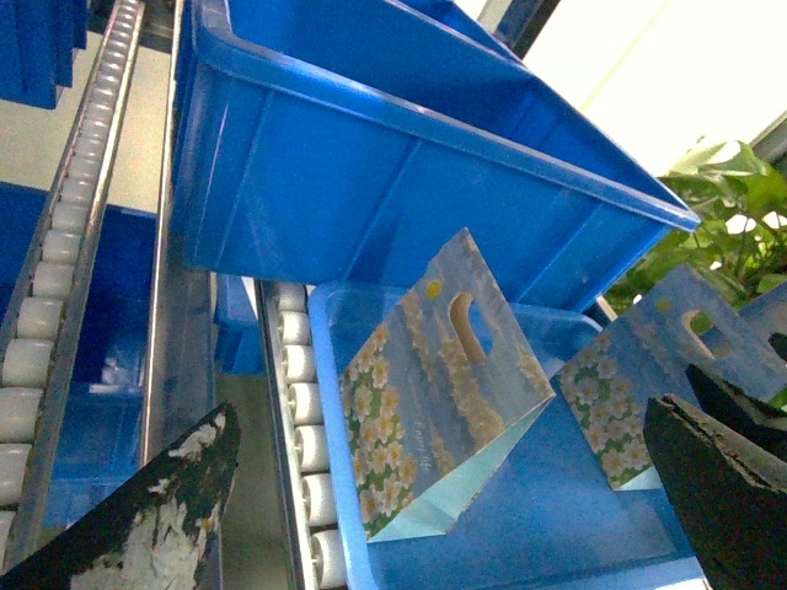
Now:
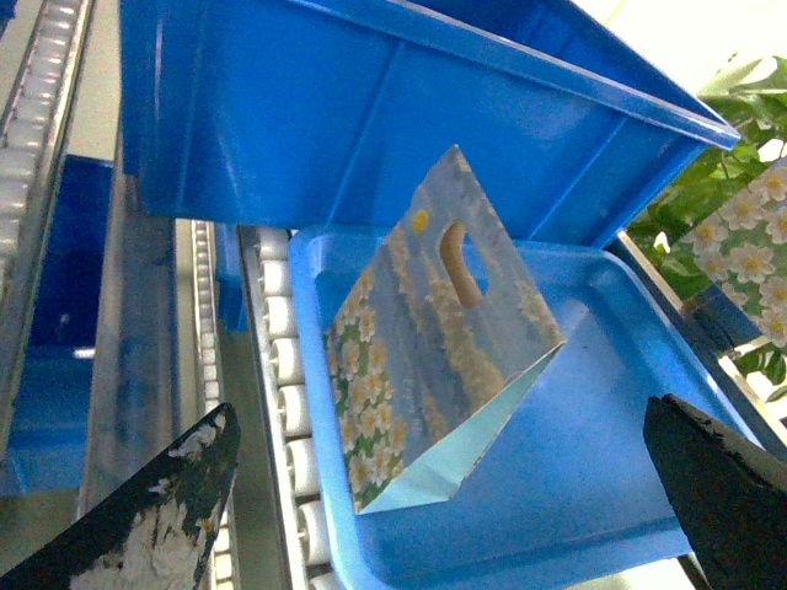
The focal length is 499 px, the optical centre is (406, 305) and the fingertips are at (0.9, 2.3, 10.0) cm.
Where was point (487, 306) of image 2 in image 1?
[491, 363]
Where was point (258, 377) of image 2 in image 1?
[276, 417]
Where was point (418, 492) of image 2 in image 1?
[420, 524]
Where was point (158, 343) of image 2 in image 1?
[197, 384]
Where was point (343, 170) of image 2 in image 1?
[361, 237]
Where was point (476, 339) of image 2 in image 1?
[480, 389]
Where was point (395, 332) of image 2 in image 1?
[407, 381]
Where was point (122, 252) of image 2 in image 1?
[165, 300]
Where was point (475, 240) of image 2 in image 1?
[481, 308]
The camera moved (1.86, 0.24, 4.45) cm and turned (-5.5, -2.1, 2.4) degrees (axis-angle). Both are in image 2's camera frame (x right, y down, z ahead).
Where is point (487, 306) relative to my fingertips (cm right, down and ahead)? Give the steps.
Same point in image 1: (491, 363)
Lens distortion: small
With the camera's turn undone = (491, 363) rotated by (5.5, 2.1, -2.4) degrees = (511, 311)
Parallax in x = 511 - 487 = 24 px
Pixels from centre = 511 - 406 = 105 px
Depth = (focal length * move right - pixels from centre * move ahead) / parallax = (499 * 1.86 - 105 * 4.45) / 24 = (928.14 - 467.25) / 24 = 460.89 / 24 = 19.2 cm
Right of the camera = (x - centre x) * depth / focal length = (487 - 406) * 19.2 / 499 = 3.1 cm
Down from the camera = (y - centre y) * depth / focal length = (306 - 305) * 19.2 / 499 = 0.0 cm
Offset = (right, down, depth) - fingertips = (3.1, 0.0, 19.2) - (0.9, 2.3, 10.0) = (2.2, -2.3, 9.2) cm
Would closing now pinch that exact spot? no
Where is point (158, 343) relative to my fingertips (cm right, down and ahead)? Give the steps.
Same point in image 1: (197, 384)
Lens distortion: small
With the camera's turn undone = (197, 384) rotated by (5.5, 2.1, -2.4) degrees = (223, 343)
Parallax in x = 223 - 158 = 65 px
Pixels from centre = 223 - 406 = -183 px
Depth = (focal length * move right - pixels from centre * move ahead) / parallax = (499 * 1.86 - (-183) * 4.45) / 65 = (928.14 - (-814.35)) / 65 = 1742.49 / 65 = 26.8 cm
Right of the camera = (x - centre x) * depth / focal length = (158 - 406) * 26.8 / 499 = -13.3 cm
Down from the camera = (y - centre y) * depth / focal length = (343 - 305) * 26.8 / 499 = 2.0 cm
Offset = (right, down, depth) - fingertips = (-13.3, 2.0, 26.8) - (0.9, 2.3, 10.0) = (-14.2, -0.3, 16.8) cm
Would closing now pinch that exact spot? no
